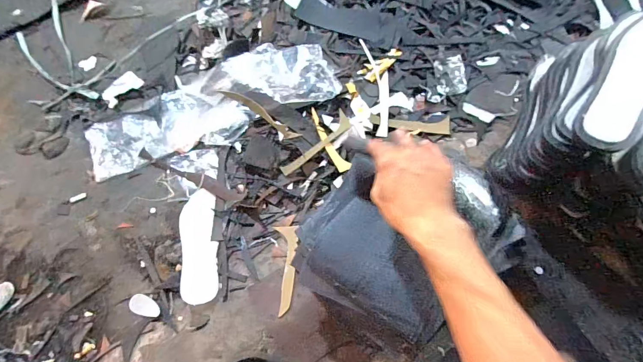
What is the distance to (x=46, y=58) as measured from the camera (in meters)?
0.773

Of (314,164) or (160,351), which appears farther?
(314,164)

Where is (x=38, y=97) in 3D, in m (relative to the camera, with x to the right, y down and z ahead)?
(-0.643, -0.189, 0.736)

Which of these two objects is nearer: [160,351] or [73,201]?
[160,351]

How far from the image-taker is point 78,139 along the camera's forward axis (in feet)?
2.340

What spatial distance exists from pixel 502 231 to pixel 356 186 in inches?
8.25

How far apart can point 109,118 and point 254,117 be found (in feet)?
1.088

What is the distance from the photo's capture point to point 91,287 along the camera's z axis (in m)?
0.609

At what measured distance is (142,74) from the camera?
2.457 feet

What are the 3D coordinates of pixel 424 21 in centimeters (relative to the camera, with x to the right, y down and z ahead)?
(23.0, -35.9, 76.2)

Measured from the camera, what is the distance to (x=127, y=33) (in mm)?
804

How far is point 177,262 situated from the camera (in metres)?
0.612

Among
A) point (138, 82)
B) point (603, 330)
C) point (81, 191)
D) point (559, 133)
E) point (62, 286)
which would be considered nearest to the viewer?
point (559, 133)

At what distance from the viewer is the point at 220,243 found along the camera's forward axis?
0.641 metres

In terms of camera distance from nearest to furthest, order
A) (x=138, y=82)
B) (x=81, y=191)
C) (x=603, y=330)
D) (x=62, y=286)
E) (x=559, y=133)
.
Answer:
(x=559, y=133) < (x=603, y=330) < (x=62, y=286) < (x=81, y=191) < (x=138, y=82)

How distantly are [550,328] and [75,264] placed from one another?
2.742 feet

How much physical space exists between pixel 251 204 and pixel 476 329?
0.478 m

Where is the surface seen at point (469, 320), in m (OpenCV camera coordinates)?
(0.127, 0.120, 0.294)

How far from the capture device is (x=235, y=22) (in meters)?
0.785

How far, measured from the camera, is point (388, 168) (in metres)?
0.367

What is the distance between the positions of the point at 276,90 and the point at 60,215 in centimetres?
51.2

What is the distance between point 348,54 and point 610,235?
22.60 inches

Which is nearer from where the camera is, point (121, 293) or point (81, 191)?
point (121, 293)
